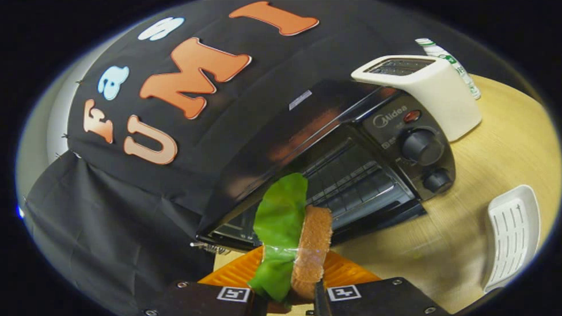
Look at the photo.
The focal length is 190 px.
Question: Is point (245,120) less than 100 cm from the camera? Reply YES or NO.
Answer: YES.

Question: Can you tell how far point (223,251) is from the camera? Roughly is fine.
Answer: About 56 cm.

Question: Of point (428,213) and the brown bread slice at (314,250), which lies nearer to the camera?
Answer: the brown bread slice at (314,250)

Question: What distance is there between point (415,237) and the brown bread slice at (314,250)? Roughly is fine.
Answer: The distance is about 17 cm.

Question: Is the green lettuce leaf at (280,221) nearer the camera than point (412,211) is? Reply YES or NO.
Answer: YES.

